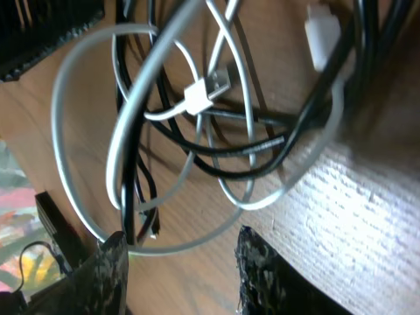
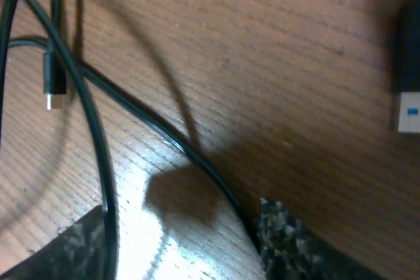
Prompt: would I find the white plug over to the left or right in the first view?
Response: right

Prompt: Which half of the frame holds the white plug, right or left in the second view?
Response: right

